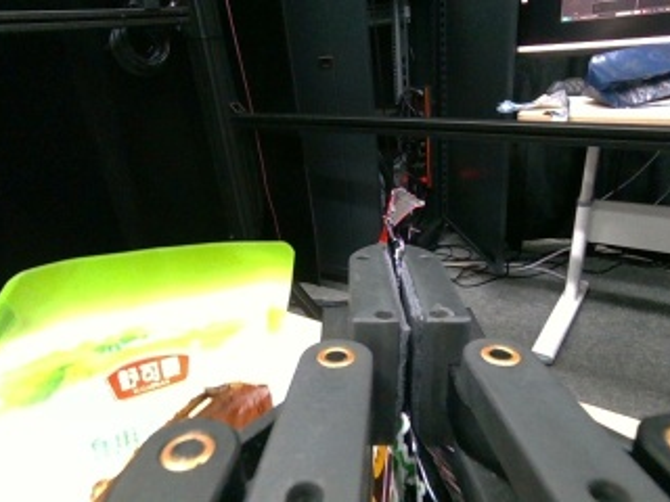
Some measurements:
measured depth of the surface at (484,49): 1440 mm
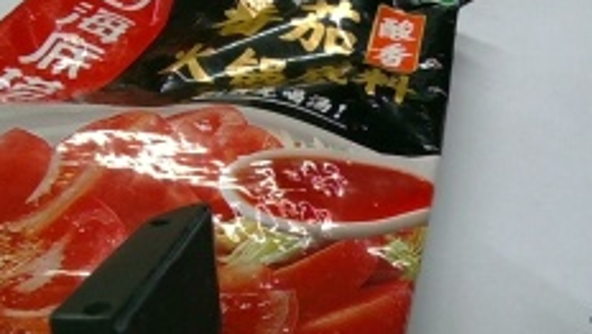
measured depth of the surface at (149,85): 165 mm
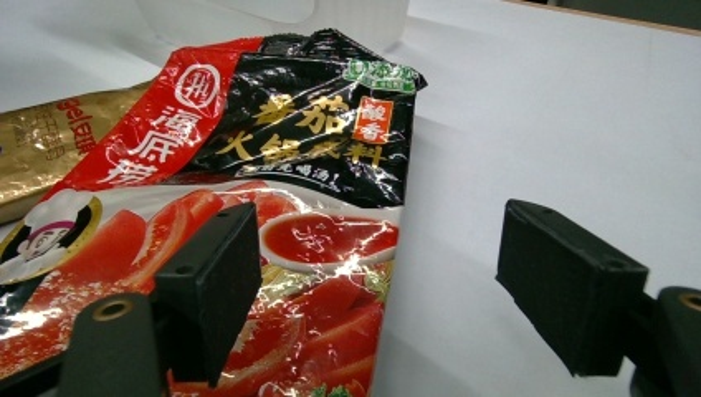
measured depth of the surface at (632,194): 183 mm
